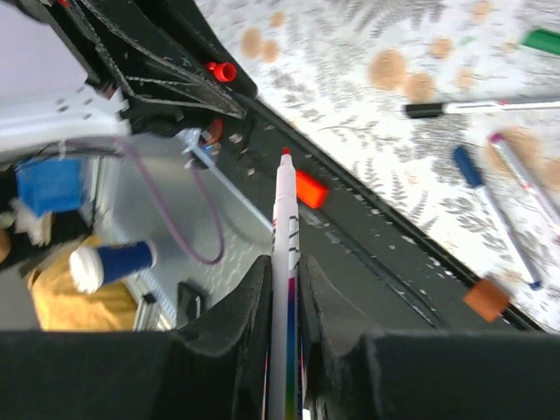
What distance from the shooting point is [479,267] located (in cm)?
35.8

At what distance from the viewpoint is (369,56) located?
15.91 inches

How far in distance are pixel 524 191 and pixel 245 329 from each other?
33.1 centimetres

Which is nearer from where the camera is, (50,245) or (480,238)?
(480,238)

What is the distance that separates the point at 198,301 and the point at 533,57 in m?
0.607

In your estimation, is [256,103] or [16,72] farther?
[16,72]

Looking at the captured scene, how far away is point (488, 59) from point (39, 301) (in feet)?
5.084

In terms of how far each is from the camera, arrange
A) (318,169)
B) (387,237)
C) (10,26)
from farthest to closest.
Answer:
(10,26)
(318,169)
(387,237)

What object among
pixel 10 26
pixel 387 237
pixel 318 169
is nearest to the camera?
pixel 387 237

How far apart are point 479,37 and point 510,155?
10.6 cm

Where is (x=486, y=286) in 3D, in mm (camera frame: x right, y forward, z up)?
(187, 340, -69)

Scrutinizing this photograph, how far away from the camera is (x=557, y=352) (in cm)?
3.2

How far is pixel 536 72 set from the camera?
0.998 ft

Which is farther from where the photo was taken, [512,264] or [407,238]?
[407,238]

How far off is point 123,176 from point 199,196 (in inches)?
11.89

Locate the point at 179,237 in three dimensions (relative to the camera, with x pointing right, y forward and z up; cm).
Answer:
(-19.2, 73.4, -5.3)

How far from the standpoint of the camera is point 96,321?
1.274 m

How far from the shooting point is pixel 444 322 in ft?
1.277

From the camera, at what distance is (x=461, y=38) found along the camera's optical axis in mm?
339

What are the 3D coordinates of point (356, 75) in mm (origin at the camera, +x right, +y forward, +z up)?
(85, 419, 148)

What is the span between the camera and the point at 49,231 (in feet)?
4.461

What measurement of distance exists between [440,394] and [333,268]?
456 mm

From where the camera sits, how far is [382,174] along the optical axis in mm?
415
